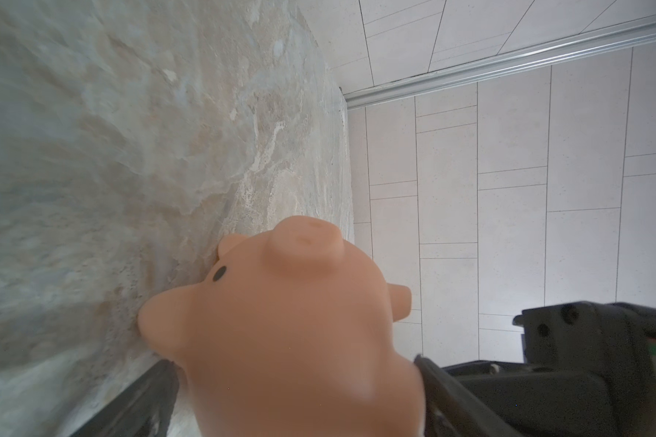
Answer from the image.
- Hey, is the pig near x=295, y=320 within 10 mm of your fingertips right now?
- No.
